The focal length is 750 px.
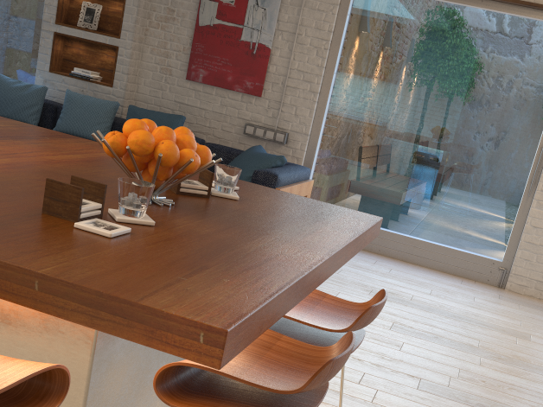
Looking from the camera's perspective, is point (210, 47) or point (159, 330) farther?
point (210, 47)

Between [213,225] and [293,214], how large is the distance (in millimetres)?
491

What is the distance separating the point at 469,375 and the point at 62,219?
2971mm

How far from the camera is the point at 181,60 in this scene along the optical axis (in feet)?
23.6

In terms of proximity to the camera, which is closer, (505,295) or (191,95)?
(505,295)

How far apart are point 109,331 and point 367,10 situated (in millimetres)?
5872

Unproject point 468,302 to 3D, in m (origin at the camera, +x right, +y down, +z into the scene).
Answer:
(1.53, 0.76, 5.78)

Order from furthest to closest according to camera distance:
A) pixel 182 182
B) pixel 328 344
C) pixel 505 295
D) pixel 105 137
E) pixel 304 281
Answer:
pixel 505 295, pixel 182 182, pixel 328 344, pixel 105 137, pixel 304 281

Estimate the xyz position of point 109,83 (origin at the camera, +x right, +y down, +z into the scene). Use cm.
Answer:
(-155, -113, 743)

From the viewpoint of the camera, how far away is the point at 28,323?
1743 millimetres

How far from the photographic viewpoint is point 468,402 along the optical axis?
368 centimetres

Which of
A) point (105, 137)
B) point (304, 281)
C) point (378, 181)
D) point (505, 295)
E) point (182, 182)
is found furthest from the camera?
point (378, 181)

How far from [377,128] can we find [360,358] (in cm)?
324

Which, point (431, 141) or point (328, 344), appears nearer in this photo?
point (328, 344)

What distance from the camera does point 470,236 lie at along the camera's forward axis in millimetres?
6663

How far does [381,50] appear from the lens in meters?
6.75

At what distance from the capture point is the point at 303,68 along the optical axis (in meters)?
6.87

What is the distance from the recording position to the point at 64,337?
1719 millimetres

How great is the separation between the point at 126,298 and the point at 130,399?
0.79 meters

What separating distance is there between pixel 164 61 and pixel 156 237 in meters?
5.70

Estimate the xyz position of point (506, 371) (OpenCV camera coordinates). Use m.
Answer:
(1.37, 0.98, 4.30)

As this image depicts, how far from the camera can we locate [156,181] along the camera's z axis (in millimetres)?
2145

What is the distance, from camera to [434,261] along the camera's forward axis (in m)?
6.71
